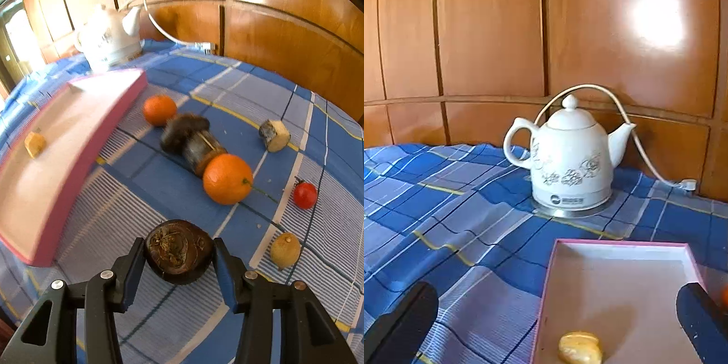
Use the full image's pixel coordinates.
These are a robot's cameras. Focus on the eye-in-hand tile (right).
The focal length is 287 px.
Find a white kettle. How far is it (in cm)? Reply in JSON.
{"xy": [571, 160], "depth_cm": 45.8}
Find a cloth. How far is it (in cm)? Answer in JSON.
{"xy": [410, 219], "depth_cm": 50.9}
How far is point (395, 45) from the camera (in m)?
0.812
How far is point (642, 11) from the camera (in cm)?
46.2
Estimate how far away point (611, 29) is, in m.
0.510
